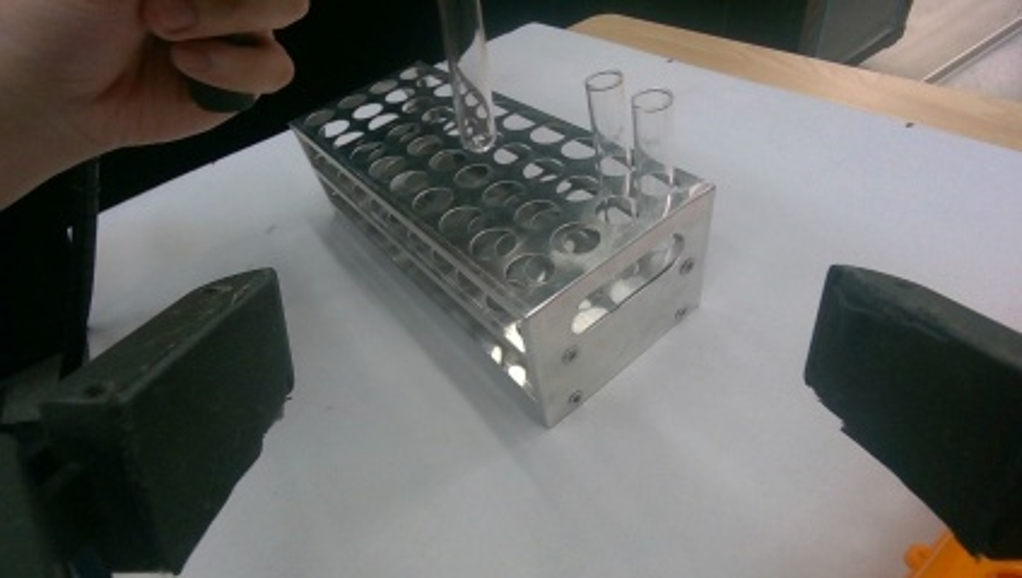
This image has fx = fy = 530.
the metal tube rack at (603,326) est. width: 12 centimetres.
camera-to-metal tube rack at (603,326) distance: 21 centimetres.
